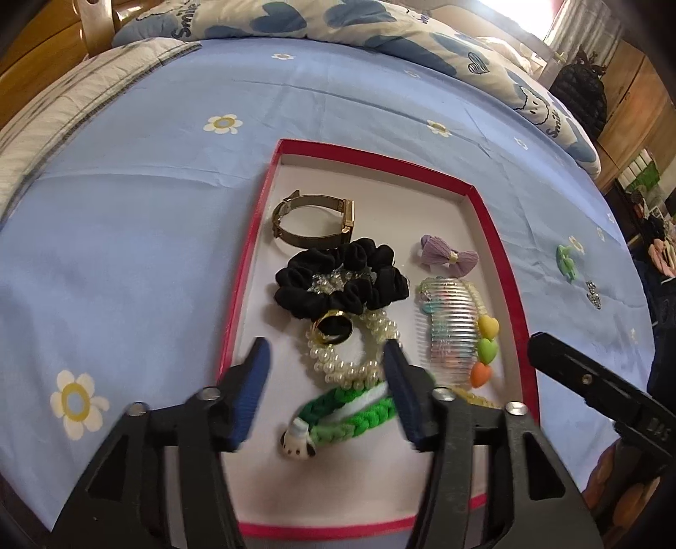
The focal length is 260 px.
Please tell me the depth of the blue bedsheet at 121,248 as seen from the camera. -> 15.6 cm
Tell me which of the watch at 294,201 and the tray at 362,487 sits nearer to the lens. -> the tray
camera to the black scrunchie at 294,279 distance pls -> 15.5 cm
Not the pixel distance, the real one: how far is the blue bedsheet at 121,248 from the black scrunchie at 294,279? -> 14.2 cm
